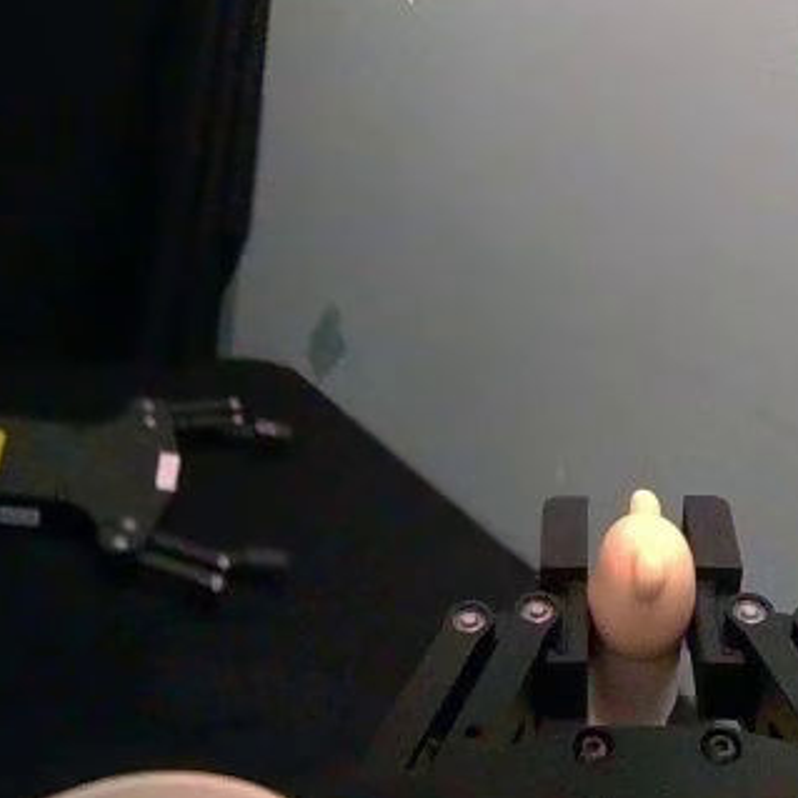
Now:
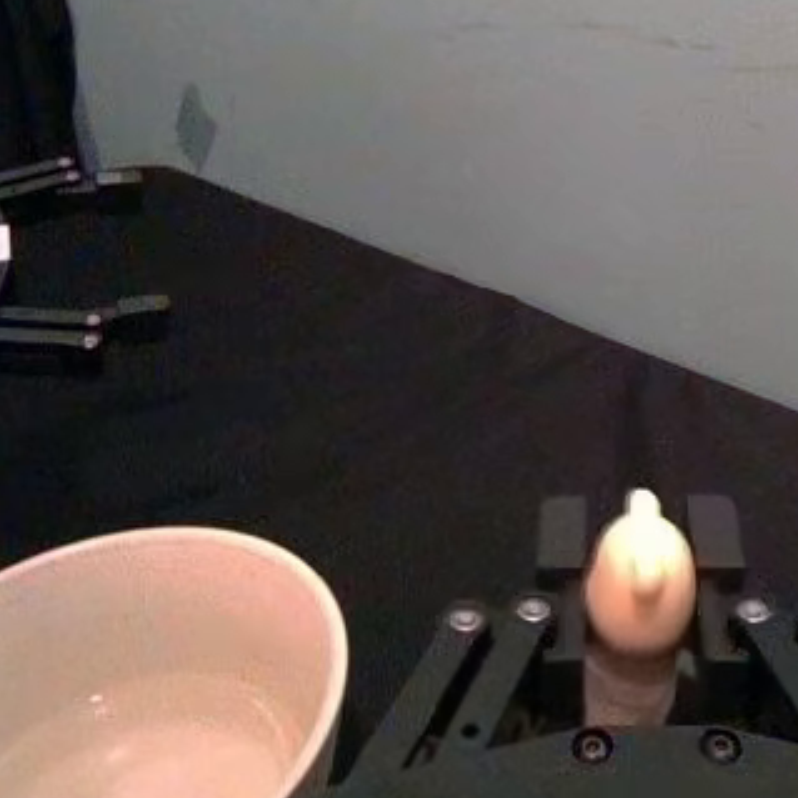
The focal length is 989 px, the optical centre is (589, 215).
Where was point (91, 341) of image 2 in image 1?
[217, 583]
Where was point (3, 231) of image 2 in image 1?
[174, 461]
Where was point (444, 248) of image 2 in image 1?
[517, 530]
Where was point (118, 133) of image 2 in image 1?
[257, 327]
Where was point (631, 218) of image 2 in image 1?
hidden
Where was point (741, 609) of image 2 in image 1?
on the gripper
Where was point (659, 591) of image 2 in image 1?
moved
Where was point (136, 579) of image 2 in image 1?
out of view
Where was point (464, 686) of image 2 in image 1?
on the gripper
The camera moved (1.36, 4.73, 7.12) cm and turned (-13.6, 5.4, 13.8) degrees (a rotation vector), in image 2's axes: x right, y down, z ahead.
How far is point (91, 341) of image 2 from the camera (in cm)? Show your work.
Match in image 1: (217, 583)
Lens distortion: small
Without the rotation = (217, 583) rotated by (13.6, -5.4, -13.8) degrees = (206, 428)
Disparity in x = 206 - 91 = 115 px
Pixels from centre = 206 - 589 = -383 px
Depth = (focal length · move right - pixels from centre · move ahead) / disparity = (989 · 1.36 - (-383) · 7.12) / 115 = (1345.04 - (-2726.96)) / 115 = 4072 / 115 = 35.4 cm
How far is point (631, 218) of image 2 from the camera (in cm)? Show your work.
Match in image 1: hidden, so can't triangulate
Depth by eye ≈ 54.5 cm
